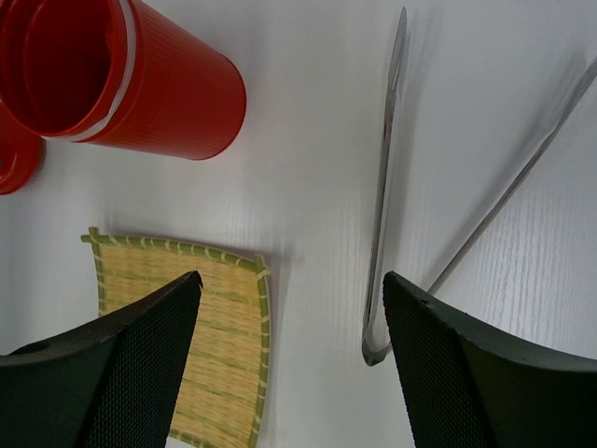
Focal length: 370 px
Query: What is the true 3D distance from pixel (313, 416) to pixel (370, 16) in cm? A rough figure will do. Digits only.
Result: 36
Query: How far into the scene is pixel (125, 331), counting from the camera in cm? A rough figure will do. Digits only.
Result: 9
Query: the depth at pixel (208, 155) in cm? A rough figure will do. Digits only.
Result: 35
Query: Please tell me the depth of pixel (370, 16) as seen from the camera. Measure in cm. A rough figure will do. Digits only.
Result: 30
Query: Say the depth of pixel (313, 416). Measure in cm. A rough figure will do. Digits only.
Result: 34
Query: Tell me how far into the scene pixel (367, 269) sits, measured from the camera. Measure in cm. A rough figure will do. Digits only.
Result: 31
Query: How far into the scene is pixel (478, 50), counting from the camera in cm? A rough figure will do. Digits only.
Result: 27
